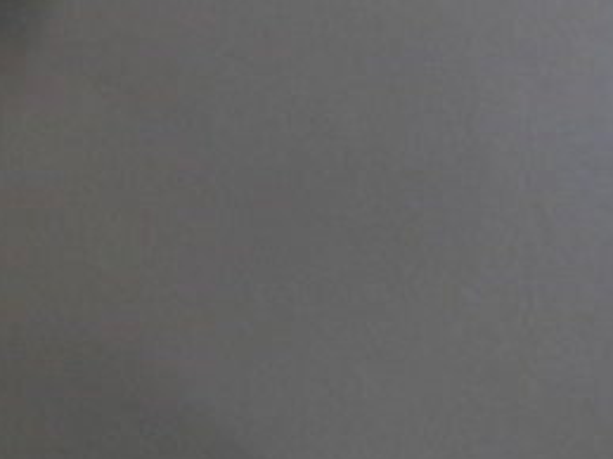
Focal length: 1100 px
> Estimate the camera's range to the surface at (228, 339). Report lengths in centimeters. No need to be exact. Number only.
23
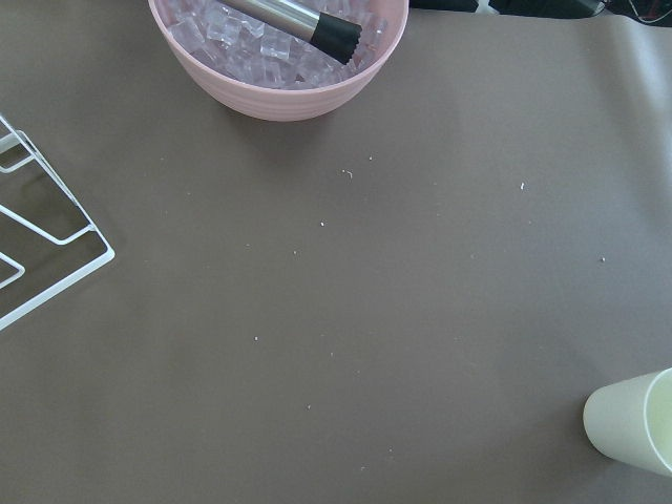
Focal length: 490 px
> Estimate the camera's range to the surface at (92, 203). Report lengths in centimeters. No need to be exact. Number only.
39
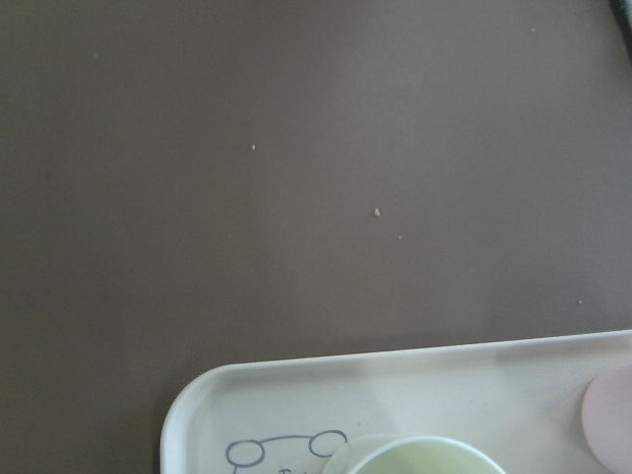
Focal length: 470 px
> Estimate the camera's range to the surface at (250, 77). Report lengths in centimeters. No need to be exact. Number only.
29
